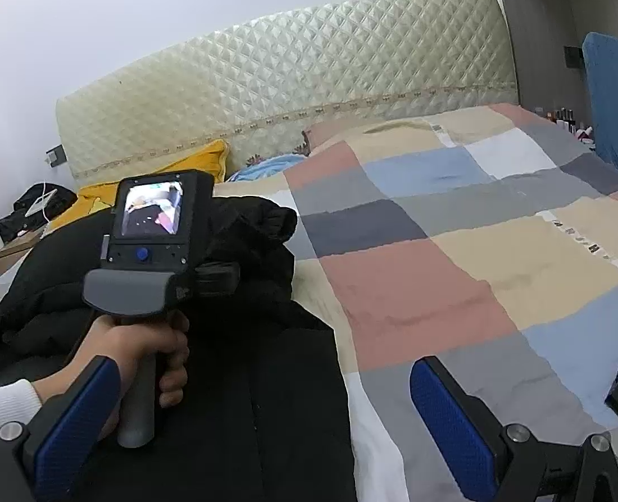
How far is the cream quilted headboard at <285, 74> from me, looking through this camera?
Approximately 1.009 m
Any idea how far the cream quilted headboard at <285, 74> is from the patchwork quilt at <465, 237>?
Approximately 0.809 m
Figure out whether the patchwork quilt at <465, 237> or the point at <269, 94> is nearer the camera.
The patchwork quilt at <465, 237>
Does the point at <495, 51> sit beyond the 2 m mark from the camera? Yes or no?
No
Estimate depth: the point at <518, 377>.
Approximately 0.262 m
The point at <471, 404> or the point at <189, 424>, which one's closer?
The point at <471, 404>
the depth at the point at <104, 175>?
Approximately 1.148 m
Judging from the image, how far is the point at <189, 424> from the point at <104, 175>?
Approximately 1.225 m
